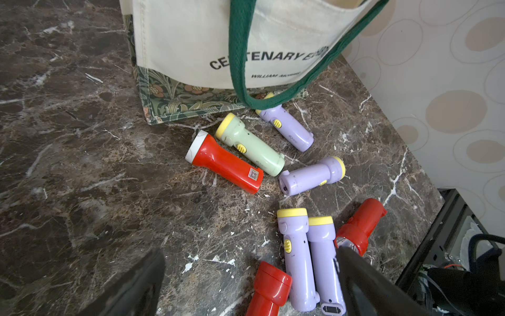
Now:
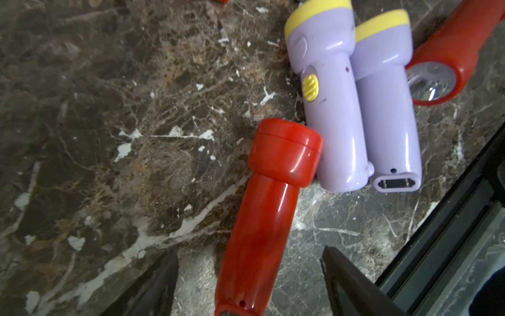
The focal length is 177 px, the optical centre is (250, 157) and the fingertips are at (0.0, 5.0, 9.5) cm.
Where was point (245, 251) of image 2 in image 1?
out of view
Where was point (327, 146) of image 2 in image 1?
[295, 281]
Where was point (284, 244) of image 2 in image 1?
out of view
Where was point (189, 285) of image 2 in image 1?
out of view
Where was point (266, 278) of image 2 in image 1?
out of view
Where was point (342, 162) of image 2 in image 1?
[301, 293]
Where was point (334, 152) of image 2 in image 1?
[298, 285]
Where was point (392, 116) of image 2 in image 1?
[327, 267]
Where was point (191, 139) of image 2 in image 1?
[223, 263]
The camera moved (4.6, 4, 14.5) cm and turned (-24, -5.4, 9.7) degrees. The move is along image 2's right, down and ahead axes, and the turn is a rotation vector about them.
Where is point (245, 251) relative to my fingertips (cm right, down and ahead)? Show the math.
Same point in image 1: out of view, so can't triangulate
Depth by eye ≈ 10.2 cm
Right of the camera ≈ -0.3 cm
Down from the camera ≈ 5.1 cm
Offset = (right, down, depth) - fingertips = (-0.3, 5.1, 10.2) - (0.0, 5.0, 9.5) = (-0.3, 0.1, 0.7) cm
Is that point where the fingertips would close? maybe
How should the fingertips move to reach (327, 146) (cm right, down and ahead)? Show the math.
Same point in image 1: (295, 281)
Lens distortion: small, but non-square pixels can throw off triangulation
Depth by eye ≈ 12.3 cm
Right of the camera = (x - centre x) × depth / focal length = (327 - 250) × 12.3 / 177 = 5.4 cm
Down from the camera = (y - centre y) × depth / focal length = (146 - 157) × 12.3 / 177 = -0.8 cm
Offset = (right, down, depth) - fingertips = (5.4, -0.8, 12.3) - (0.0, 5.0, 9.5) = (5.4, -5.8, 2.8) cm
Is that point where the fingertips would close? no
